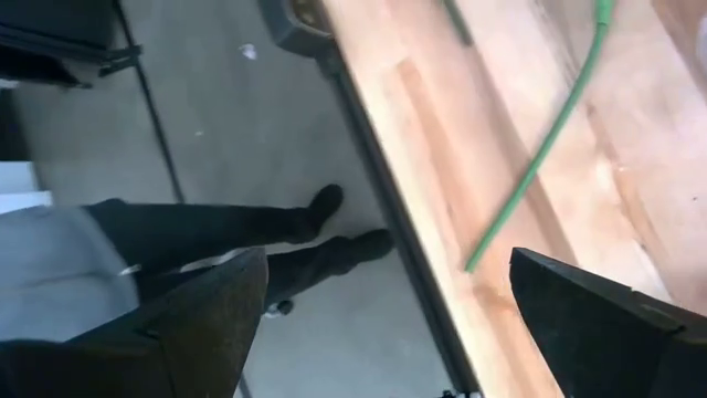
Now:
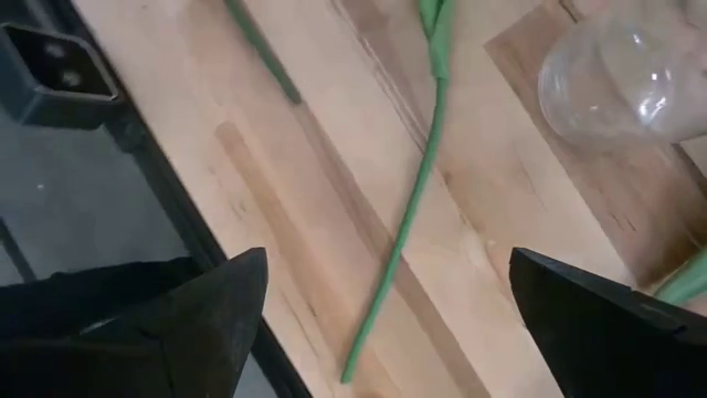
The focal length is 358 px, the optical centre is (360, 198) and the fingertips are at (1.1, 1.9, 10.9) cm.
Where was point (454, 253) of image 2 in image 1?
[584, 176]
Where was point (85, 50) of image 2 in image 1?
out of view
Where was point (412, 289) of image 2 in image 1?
[540, 202]
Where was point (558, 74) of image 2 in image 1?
out of view
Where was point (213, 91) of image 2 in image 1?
[401, 33]
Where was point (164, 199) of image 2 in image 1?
[346, 115]
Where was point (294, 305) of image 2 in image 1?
[435, 206]
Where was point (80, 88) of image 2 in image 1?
[313, 25]
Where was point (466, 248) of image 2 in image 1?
[596, 173]
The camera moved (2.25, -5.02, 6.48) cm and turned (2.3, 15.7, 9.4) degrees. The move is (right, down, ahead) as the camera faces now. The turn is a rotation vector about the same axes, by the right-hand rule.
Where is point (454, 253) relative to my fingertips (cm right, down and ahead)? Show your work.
Same point in image 1: (584, 176)
Lens distortion: small
Corrected for the turn = (584, 176) rotated by (-2.3, -15.7, -9.4) degrees = (460, 168)
Shift in y = 168 - 253 = -85 px
Pixels from centre = 168 - 198 = -30 px
Depth = (focal length × move down - pixels from centre × move ahead) / shift = (358 × (-5.02) - (-30) × 6.48) / (-85) = (-1797.16 - (-194.4)) / (-85) = -1602.76 / (-85) = 18.9 cm
Right of the camera = (x - centre x) × depth / focal length = (454 - 360) × 18.9 / 358 = 5.0 cm
Down from the camera = (y - centre y) × depth / focal length = (253 - 198) × 18.9 / 358 = 2.9 cm
From the fingertips = (right, down, depth) - fingertips = (5.0, 2.9, 18.9) - (1.1, 1.9, 10.9) = (3.9, 1.0, 8.0) cm
Would closing now pinch that exact spot? no
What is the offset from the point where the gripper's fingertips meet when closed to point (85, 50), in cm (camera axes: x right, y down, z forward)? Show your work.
Same point in image 1: out of view, so can't triangulate
Estimated depth ≈ 21.5 cm
Right of the camera ≈ -16.8 cm
Down from the camera ≈ -9.0 cm
From the fingertips = (right, down, depth) - fingertips = (-16.8, -9.0, 21.5) - (1.1, 1.9, 10.9) = (-17.9, -10.9, 10.6) cm
Would closing now pinch that exact spot? no
